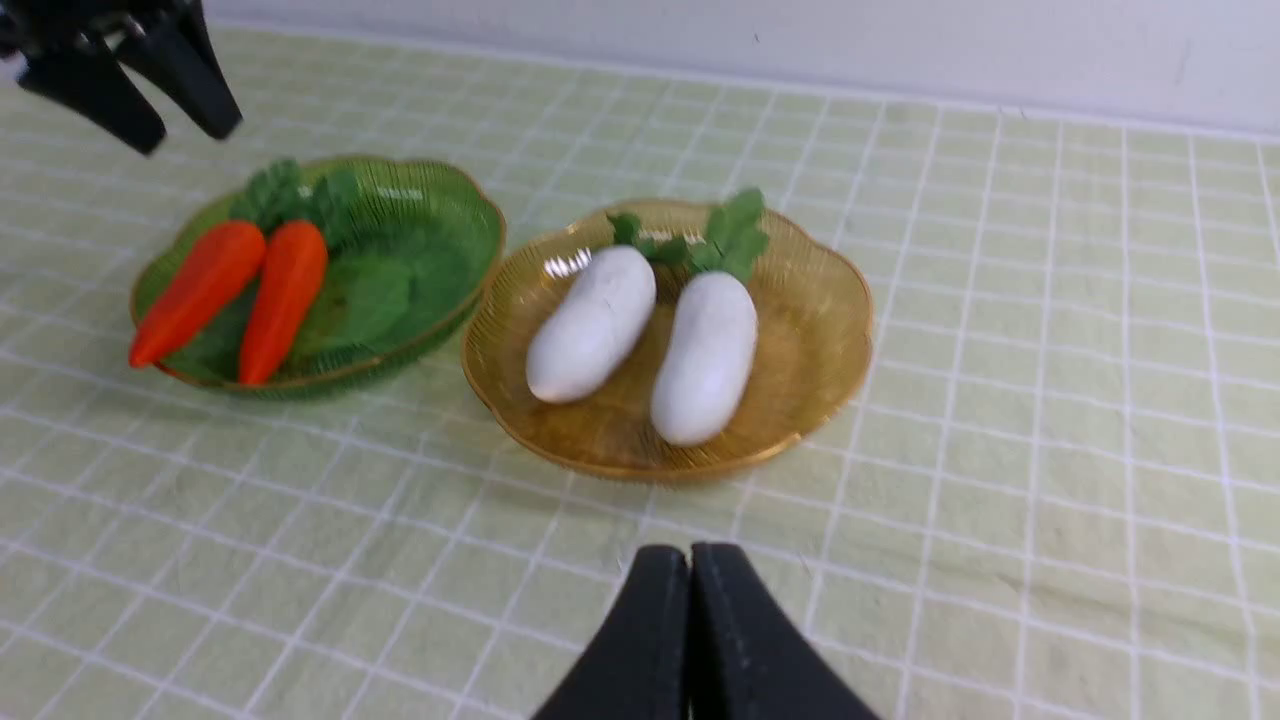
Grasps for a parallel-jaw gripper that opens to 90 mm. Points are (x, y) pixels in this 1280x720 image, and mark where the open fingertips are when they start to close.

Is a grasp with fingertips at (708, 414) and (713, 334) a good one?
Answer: No

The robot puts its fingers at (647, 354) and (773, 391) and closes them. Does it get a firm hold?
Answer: Yes

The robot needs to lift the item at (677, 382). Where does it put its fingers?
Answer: [[656, 367], [767, 378]]

